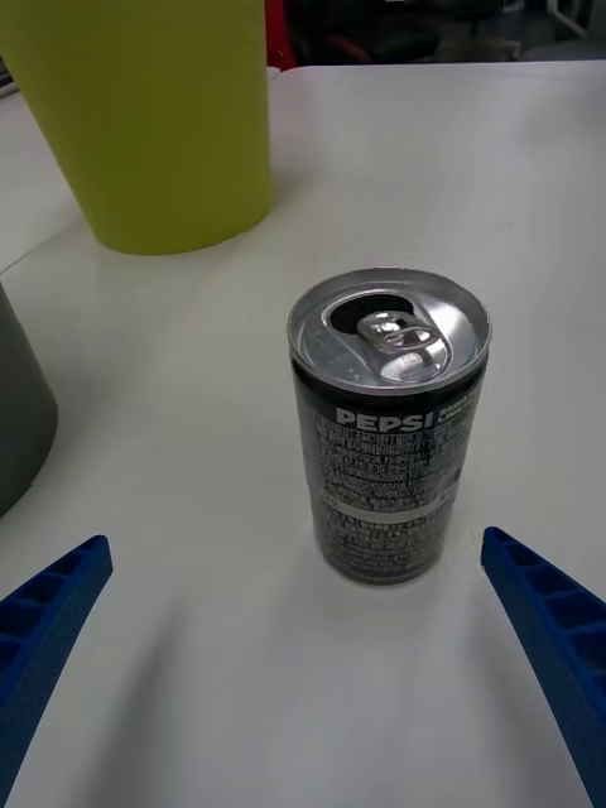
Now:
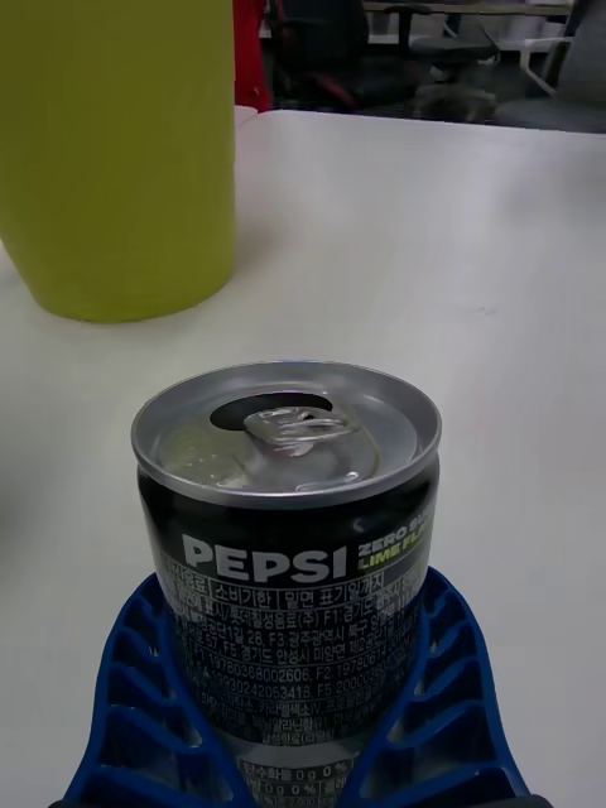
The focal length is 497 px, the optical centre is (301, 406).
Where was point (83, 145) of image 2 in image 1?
[142, 86]
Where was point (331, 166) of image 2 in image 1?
[354, 112]
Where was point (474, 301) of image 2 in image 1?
[492, 217]
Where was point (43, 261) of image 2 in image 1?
[107, 199]
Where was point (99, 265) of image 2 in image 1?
[155, 199]
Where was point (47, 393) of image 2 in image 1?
[118, 309]
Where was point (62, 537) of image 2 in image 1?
[146, 408]
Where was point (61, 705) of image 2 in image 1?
[161, 514]
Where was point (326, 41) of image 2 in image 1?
[343, 0]
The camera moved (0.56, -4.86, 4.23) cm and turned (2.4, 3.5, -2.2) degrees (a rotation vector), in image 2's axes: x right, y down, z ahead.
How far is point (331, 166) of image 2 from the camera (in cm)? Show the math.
Same point in image 1: (354, 112)
Lens distortion: small
With the camera's turn undone = (354, 112) rotated by (-2.4, -3.5, 2.2) degrees = (333, 142)
Parallax in y = 142 - 166 = -24 px
Pixels from centre = 142 - 406 = -264 px
Depth = (focal length * move down - pixels from centre * move ahead) / parallax = (497 * (-4.86) - (-264) * 4.23) / (-24) = (-2415.42 - (-1116.72)) / (-24) = -1298.7 / (-24) = 54.1 cm
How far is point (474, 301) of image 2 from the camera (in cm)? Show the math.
Same point in image 1: (492, 217)
Lens distortion: small
With the camera's turn undone = (492, 217) rotated by (-2.4, -3.5, 2.2) degrees = (462, 251)
Parallax in y = 251 - 301 = -50 px
Pixels from centre = 251 - 406 = -155 px
Depth = (focal length * move down - pixels from centre * move ahead) / parallax = (497 * (-4.86) - (-155) * 4.23) / (-50) = (-2415.42 - (-655.65)) / (-50) = -1759.77 / (-50) = 35.2 cm
